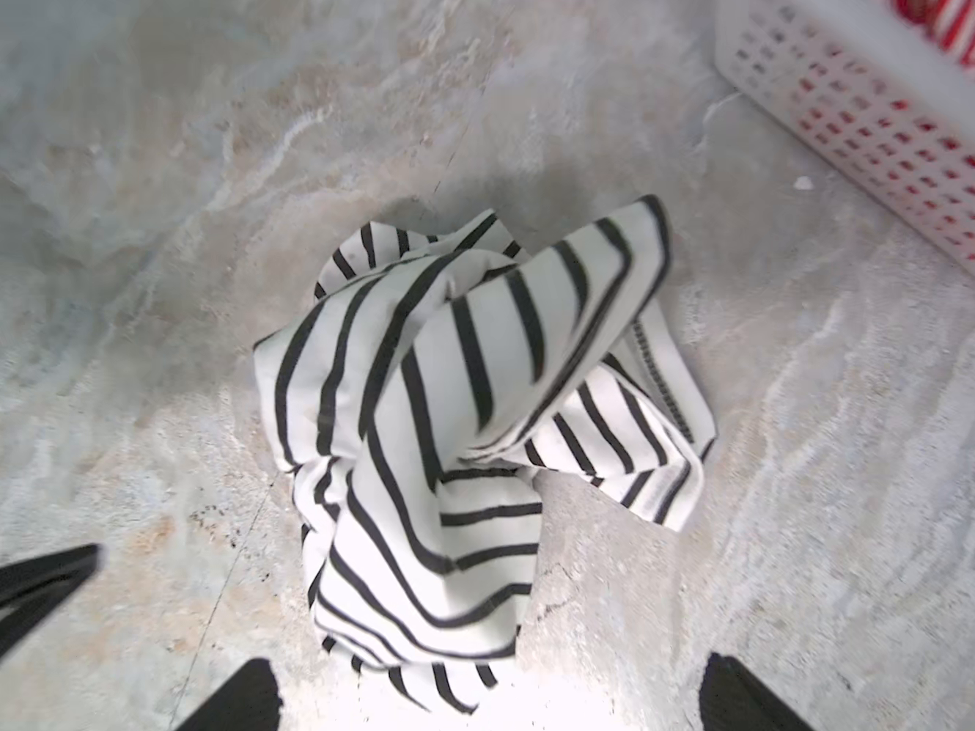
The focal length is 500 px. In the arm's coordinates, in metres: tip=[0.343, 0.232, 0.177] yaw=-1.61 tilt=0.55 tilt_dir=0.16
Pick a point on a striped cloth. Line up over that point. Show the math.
Striped cloth: at (465, 368)
Where the gripper would land: (519, 527)
Error right in the image ≈ -0.010 m
Error up in the image ≈ 0.064 m
Image right, in the arm's axes = (cos(yaw), sin(yaw)) = (cos(-1.61), sin(-1.61)) = (-0.039, -0.999)
Image up, in the arm's axes = (-sin(yaw), cos(yaw)) = (0.999, -0.039)
Move = error right × image right + error up × image up = -0.010 × (-0.039, -0.999) + 0.064 × (0.999, -0.039) = (0.064, 0.007) m
Target = tip + move = (0.343, 0.232) + (0.064, 0.007) = (0.407, 0.239) m
Distance to move = √(0.064² + 0.007²) = 0.064 m
Already lined up (within 0.02 m)? 0.064 ≥ 0.02, so no
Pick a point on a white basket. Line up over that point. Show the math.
White basket: at (934, 160)
Where the gripper would land: (519, 527)
Error right in the image ≈ 0.164 m
Error up in the image ≈ 0.145 m
Image right, in the arm's axes = (cos(yaw), sin(yaw)) = (cos(-1.61), sin(-1.61)) = (-0.039, -0.999)
Image up, in the arm's axes = (-sin(yaw), cos(yaw)) = (0.999, -0.039)
Move = error right × image right + error up × image up = 0.164 × (-0.039, -0.999) + 0.145 × (0.999, -0.039) = (0.138, -0.169) m
Target = tip + move = (0.343, 0.232) + (0.138, -0.169) = (0.481, 0.063) m
Distance to move = √(0.138² + (-0.169)²) = 0.218 m
Already lined up (within 0.02 m)? 0.218 ≥ 0.02, so no
